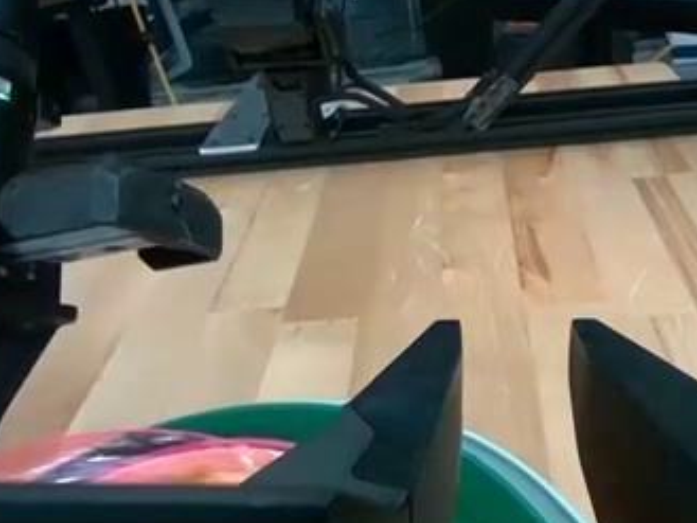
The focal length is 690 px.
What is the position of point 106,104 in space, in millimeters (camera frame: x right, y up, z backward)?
(-751, 500, -2272)

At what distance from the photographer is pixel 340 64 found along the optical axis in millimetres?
538

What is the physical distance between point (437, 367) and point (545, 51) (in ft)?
1.562

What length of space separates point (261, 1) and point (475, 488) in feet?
1.240

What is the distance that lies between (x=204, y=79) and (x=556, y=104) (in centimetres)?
227.6

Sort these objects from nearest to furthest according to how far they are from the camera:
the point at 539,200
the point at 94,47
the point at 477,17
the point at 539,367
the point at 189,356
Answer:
the point at 539,367, the point at 189,356, the point at 539,200, the point at 477,17, the point at 94,47

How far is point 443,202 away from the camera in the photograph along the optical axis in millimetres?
499

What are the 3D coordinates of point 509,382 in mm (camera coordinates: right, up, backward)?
(81, -60, -339)

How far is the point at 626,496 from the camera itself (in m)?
0.078

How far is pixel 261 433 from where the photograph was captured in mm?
300

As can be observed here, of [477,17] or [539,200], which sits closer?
[539,200]

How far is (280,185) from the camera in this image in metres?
0.565

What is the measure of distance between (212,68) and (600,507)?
2789 mm

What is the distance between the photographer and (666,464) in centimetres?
6.6

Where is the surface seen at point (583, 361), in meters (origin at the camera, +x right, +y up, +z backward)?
(0.033, -0.014, -0.092)

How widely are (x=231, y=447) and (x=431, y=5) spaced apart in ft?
2.406

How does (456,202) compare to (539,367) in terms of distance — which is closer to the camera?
(539,367)

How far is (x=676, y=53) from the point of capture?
710 mm

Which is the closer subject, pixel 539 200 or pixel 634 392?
pixel 634 392

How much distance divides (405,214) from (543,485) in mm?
276

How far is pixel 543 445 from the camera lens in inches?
11.93

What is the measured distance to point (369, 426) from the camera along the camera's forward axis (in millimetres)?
70

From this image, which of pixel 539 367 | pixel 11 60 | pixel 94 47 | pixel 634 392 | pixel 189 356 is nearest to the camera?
pixel 634 392
